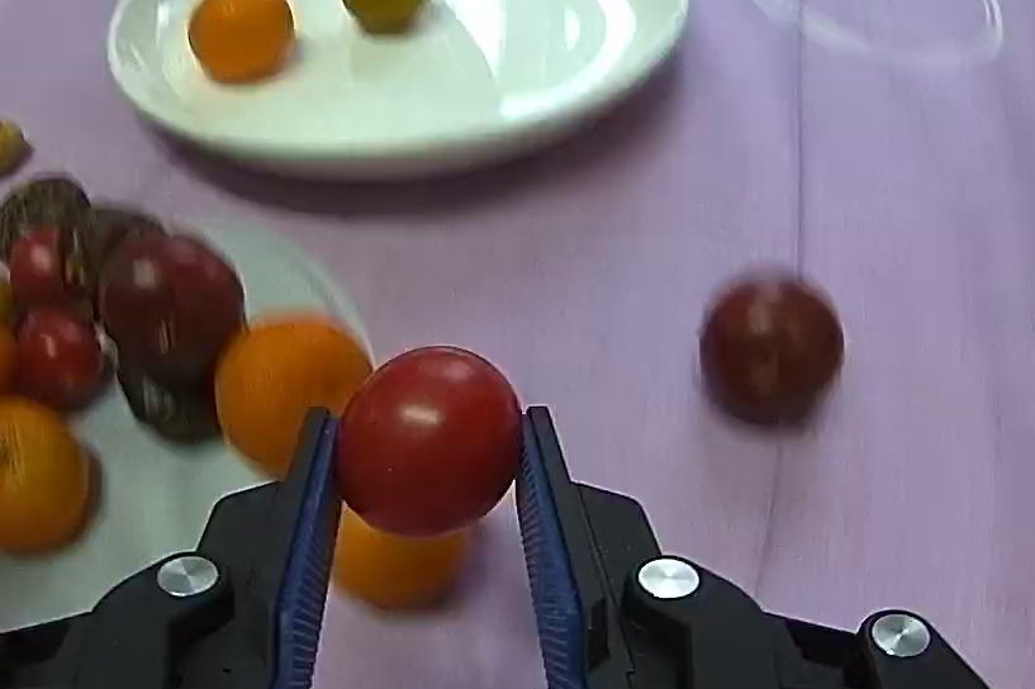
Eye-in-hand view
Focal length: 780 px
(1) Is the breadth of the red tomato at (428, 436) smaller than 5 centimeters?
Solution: Yes
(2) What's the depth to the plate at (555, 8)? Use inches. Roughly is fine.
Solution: Around 14 inches
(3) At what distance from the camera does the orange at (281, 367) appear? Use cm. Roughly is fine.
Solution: Around 19 centimeters
